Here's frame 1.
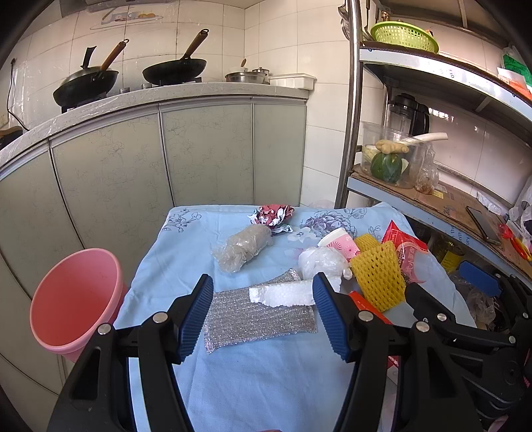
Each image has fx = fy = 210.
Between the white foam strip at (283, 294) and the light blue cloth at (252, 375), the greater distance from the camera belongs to the white foam strip.
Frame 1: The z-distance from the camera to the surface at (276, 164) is 102.3 cm.
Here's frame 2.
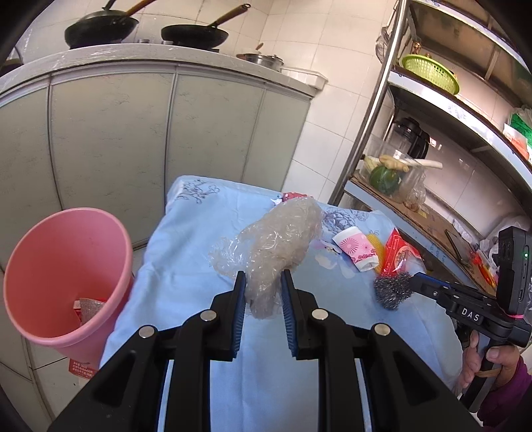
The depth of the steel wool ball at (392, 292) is 24.6 cm.
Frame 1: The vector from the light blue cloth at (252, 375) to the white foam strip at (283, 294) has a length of 9.7 cm.
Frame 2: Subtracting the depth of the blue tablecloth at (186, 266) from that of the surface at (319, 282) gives 4.1 cm.
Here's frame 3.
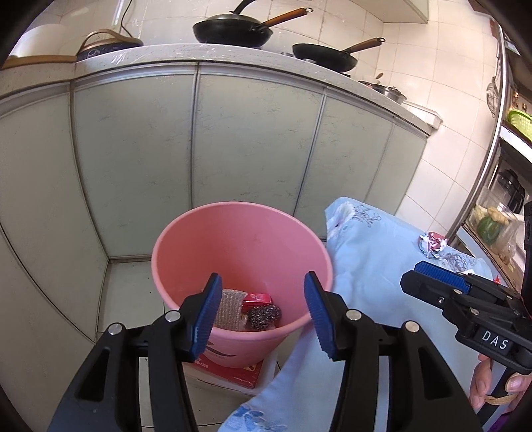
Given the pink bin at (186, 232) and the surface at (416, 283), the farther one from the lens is the pink bin at (186, 232).
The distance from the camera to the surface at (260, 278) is 40.0 cm.
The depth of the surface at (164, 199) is 60.5 cm.
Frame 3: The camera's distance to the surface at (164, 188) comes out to 58.4 cm.
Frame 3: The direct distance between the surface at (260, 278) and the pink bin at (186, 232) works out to 18.2 cm.
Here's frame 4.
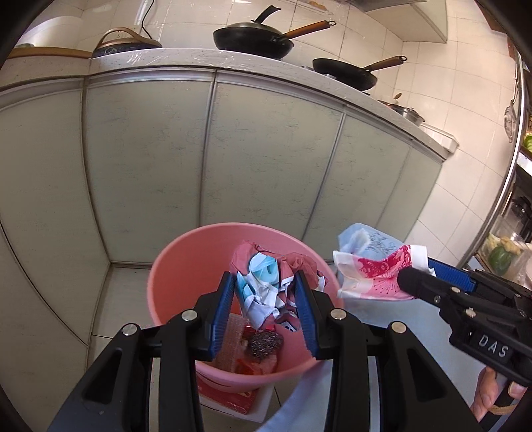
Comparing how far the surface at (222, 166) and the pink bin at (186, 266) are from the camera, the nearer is the pink bin at (186, 266).
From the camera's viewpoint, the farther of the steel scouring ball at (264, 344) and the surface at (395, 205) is the surface at (395, 205).
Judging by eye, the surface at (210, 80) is 40.7 cm from the camera.
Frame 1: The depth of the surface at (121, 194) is 56.5 cm.
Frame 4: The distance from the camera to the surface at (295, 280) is 11.3 cm.
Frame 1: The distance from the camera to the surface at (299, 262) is 26.7 cm.
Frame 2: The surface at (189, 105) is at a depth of 56.0 cm.
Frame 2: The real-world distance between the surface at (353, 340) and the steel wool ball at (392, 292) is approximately 24.4 cm.
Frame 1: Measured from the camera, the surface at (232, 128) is 75.8 cm away.
